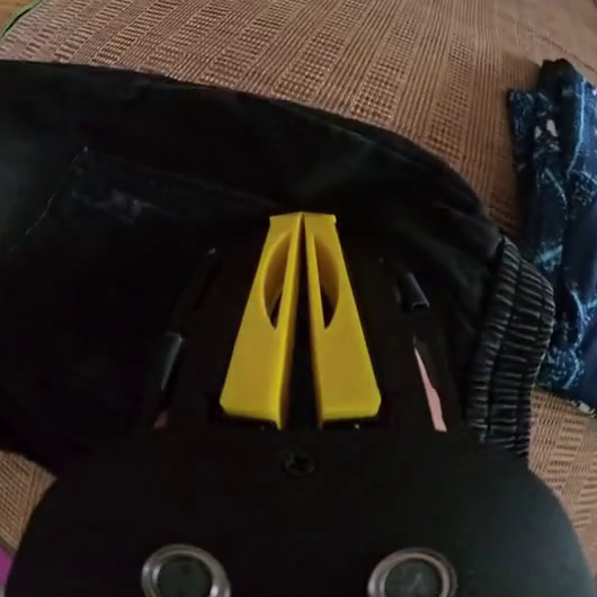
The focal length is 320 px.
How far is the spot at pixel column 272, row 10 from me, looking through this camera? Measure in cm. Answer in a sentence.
The spot at pixel column 272, row 10 sits 29.7 centimetres from the camera.
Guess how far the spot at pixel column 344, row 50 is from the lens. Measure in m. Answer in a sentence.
In this image, the depth of the spot at pixel column 344, row 50 is roughly 0.290 metres.
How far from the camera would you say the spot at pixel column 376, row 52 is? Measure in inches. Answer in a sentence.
The depth of the spot at pixel column 376, row 52 is 11.5 inches.
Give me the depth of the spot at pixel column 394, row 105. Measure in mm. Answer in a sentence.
The distance from the camera to the spot at pixel column 394, row 105 is 280 millimetres.
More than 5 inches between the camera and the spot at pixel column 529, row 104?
yes
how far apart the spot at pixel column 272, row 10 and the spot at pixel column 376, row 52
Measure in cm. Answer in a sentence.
distance from the spot at pixel column 272, row 10 to the spot at pixel column 376, row 52 is roughly 15.2 centimetres
